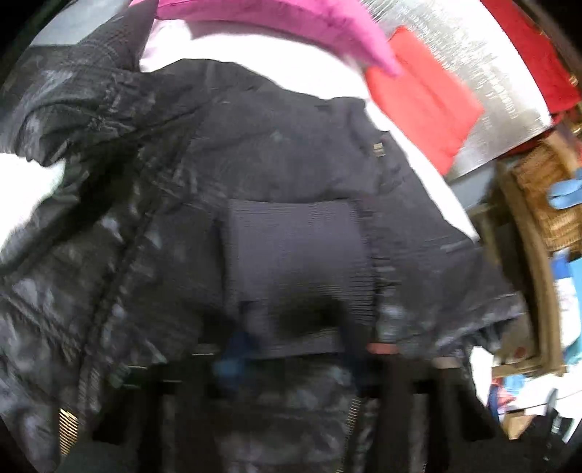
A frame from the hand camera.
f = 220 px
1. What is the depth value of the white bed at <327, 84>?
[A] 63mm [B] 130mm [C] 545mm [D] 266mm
D
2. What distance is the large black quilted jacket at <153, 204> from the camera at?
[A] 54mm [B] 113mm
B
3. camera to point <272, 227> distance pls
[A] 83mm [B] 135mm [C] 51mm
B
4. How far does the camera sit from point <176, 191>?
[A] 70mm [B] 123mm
B
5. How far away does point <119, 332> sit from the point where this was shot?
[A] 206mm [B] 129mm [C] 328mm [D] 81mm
D
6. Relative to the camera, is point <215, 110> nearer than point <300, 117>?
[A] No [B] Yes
B
